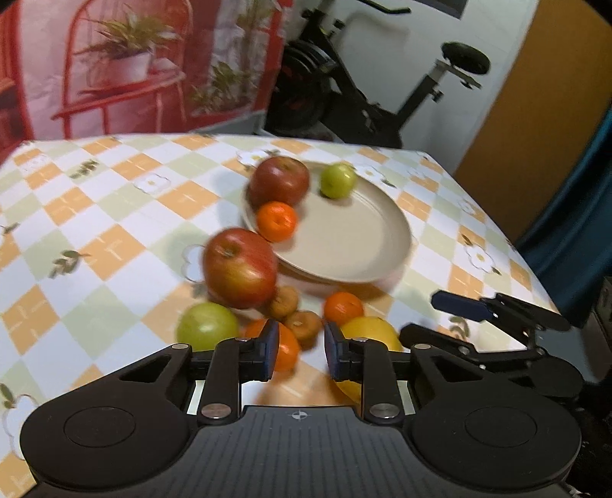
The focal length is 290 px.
1. Give me the width of the red apple at (239, 260), please. Measure in mm.
55 mm.
2. The red apple at (239, 260) to the exercise bike at (305, 99), how far (mm)?
1261 mm.
3. Looking at this photo, what's the depth of the green fruit at (207, 324) (mm)?
177 mm.
4. what's the real distance the beige plate at (355, 239) to the green fruit at (207, 324)
Measure in mm.
199 mm.
